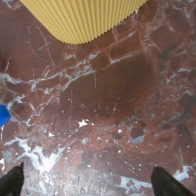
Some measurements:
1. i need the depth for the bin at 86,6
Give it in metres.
0.123
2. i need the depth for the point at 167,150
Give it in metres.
0.176
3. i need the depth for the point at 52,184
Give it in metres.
0.182
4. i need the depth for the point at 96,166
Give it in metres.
0.180
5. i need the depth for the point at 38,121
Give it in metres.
0.189
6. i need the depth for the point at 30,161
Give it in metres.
0.186
